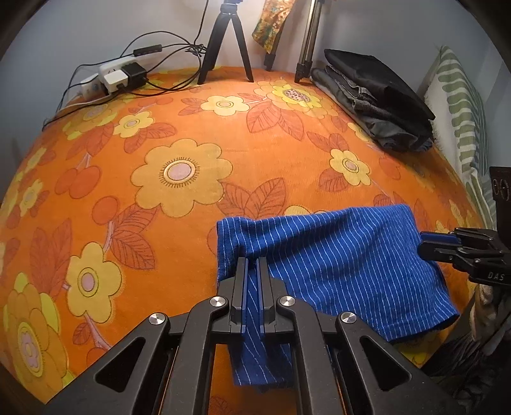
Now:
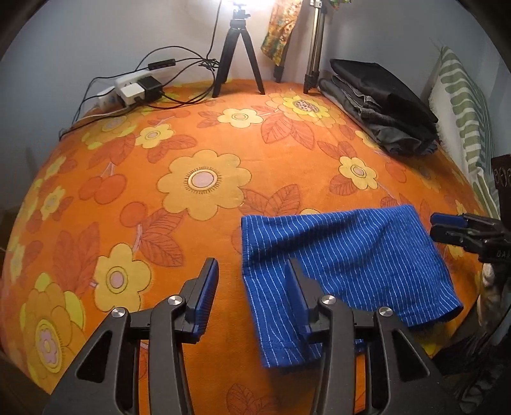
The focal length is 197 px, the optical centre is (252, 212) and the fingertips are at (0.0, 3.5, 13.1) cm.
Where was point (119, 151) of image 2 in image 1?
[97, 141]
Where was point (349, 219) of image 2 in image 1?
[341, 220]
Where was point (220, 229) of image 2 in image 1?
[195, 227]
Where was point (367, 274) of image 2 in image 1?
[359, 280]
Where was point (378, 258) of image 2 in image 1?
[371, 263]
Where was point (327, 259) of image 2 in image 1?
[313, 264]
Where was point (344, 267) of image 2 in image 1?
[332, 274]
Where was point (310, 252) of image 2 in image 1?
[293, 257]
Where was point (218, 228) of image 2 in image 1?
[193, 227]
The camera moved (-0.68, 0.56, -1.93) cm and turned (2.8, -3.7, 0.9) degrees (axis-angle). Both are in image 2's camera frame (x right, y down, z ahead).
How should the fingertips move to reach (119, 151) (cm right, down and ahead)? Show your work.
Same point in image 1: (97, 141)
Lens distortion: too large to triangulate
Estimated depth ≈ 24.1 cm
Right of the camera ≈ -20.2 cm
Down from the camera ≈ -9.3 cm
From the fingertips = (right, down, depth) − fingertips = (-20.2, -9.3, 24.1) − (0.0, 3.5, 13.1) = (-20.2, -12.8, 11.0) cm
Between the fingers? no
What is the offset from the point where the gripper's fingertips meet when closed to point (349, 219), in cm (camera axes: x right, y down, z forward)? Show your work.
Same point in image 1: (341, 220)
Lens distortion: too large to triangulate
Estimated depth ≈ 15.8 cm
Right of the camera ≈ 8.6 cm
Down from the camera ≈ 0.6 cm
From the fingertips = (right, down, depth) − fingertips = (8.6, 0.6, 15.8) − (0.0, 3.5, 13.1) = (8.6, -2.9, 2.7) cm
Between the fingers? no
